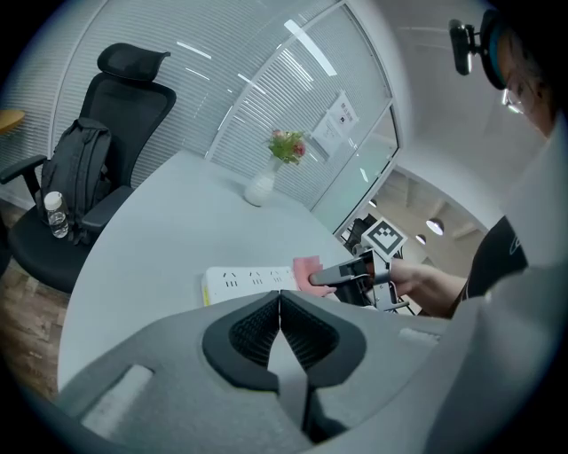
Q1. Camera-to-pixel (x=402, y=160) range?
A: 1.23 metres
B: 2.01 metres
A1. B: 2.01 metres

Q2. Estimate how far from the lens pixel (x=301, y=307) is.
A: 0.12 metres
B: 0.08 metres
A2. B: 0.08 metres

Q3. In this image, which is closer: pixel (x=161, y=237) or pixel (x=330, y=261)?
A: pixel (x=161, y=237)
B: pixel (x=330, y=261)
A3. A: pixel (x=161, y=237)

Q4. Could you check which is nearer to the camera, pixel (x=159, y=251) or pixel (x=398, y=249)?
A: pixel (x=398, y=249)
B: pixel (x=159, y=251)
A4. B: pixel (x=159, y=251)

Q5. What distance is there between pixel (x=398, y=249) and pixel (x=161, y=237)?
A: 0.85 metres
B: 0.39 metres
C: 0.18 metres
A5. B: 0.39 metres

